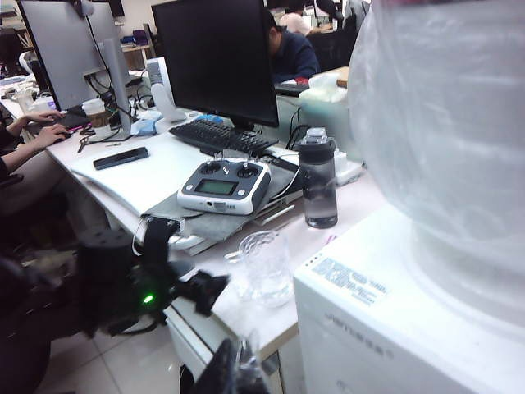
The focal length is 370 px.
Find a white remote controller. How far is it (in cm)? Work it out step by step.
Pixel: (223, 187)
Edges: (188, 180), (266, 190)
Size in pixels = √((266 - 188)² + (190 - 180)²) = 79 px
Actual size ≈ 16.8 cm
Depth = focal length × actual size / size in pixels = 370 × 16.8 / 79 = 78.7 cm
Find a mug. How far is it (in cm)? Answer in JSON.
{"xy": [264, 266], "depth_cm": 67.9}
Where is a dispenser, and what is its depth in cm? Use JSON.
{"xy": [369, 329], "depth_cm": 28.7}
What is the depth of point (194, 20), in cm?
106.7
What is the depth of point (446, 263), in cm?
30.4
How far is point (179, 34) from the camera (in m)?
1.164
